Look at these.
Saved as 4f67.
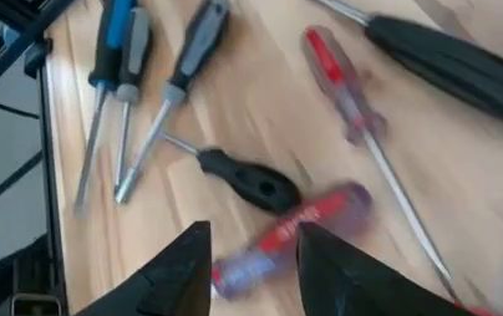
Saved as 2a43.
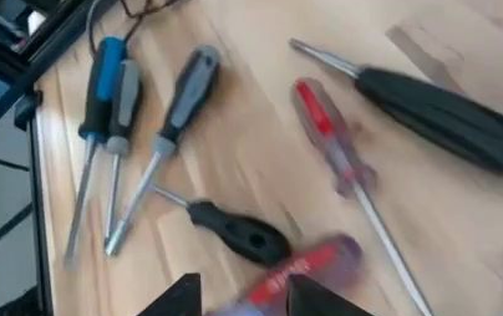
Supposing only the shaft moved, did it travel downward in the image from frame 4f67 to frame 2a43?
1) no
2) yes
2
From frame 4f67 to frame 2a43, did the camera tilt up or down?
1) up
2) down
1
